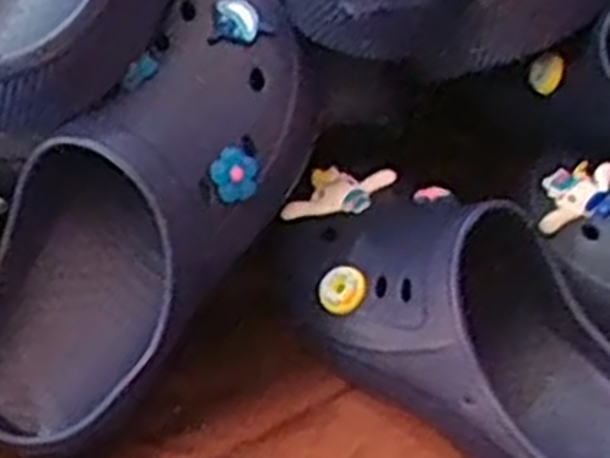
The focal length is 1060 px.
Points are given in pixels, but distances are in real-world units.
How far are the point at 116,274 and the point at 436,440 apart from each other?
0.588ft

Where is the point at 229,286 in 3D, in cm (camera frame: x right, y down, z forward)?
(-4.2, 3.2, 58.8)

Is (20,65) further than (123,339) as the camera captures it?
No

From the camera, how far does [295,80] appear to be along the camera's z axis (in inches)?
21.20

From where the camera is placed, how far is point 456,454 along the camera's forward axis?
1.706ft

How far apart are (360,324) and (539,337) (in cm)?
8.8

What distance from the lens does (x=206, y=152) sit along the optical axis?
502 millimetres

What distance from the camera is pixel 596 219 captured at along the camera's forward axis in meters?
0.574

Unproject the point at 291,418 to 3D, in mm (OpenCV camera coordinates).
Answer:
(-7, 97, 538)

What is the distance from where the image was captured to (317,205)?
58.1cm

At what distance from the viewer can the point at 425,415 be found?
0.516m

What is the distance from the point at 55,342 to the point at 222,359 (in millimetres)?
93

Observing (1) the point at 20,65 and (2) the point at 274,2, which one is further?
(2) the point at 274,2

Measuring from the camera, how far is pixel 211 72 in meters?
0.515

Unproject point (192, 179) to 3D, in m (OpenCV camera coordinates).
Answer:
(-0.052, -0.023, 0.495)

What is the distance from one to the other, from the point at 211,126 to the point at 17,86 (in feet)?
0.300

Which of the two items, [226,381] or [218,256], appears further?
[226,381]

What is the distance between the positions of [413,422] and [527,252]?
103 mm

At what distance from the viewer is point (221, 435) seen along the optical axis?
53.2 cm

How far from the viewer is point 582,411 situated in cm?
51.3

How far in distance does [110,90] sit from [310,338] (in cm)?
16.3
